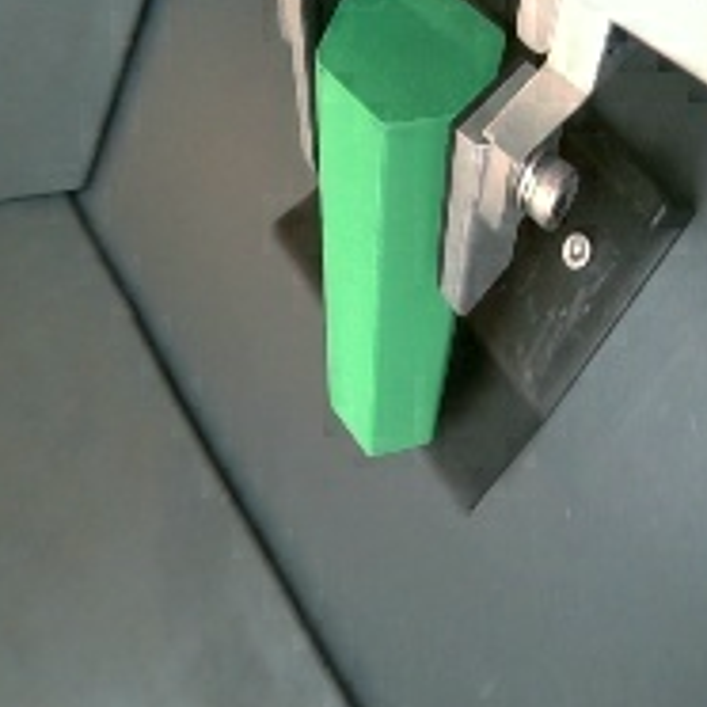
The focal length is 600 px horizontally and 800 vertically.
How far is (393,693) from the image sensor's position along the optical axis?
28.8 centimetres

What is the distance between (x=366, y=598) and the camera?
291 millimetres

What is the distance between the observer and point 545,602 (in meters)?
0.24

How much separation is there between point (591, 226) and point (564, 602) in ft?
0.37

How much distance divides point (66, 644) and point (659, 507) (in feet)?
0.91

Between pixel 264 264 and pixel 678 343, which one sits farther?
pixel 264 264

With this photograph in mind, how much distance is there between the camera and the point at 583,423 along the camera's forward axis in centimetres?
22.3

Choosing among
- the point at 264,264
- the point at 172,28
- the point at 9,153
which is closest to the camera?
the point at 264,264

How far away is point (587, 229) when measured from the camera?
20.8cm

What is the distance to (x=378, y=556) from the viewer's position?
0.28 m

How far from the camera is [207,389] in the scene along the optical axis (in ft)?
1.12

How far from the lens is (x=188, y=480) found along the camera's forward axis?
0.33 m

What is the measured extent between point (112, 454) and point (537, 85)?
297mm

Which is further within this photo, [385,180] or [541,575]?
[541,575]

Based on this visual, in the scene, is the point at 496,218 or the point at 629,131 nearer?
the point at 496,218

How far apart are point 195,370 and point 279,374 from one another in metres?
0.06

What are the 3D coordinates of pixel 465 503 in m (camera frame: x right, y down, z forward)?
(0.040, 0.040, 0.214)

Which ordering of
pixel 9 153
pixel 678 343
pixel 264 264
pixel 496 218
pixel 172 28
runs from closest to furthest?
pixel 496 218 < pixel 678 343 < pixel 264 264 < pixel 172 28 < pixel 9 153

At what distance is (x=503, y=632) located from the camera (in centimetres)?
25.1

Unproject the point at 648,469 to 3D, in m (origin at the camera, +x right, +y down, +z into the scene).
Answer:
(0.107, 0.031, 0.212)

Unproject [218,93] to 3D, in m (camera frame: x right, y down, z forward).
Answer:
(-0.072, -0.104, 0.313)

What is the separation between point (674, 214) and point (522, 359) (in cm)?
6.6

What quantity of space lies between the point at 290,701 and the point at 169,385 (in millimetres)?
148
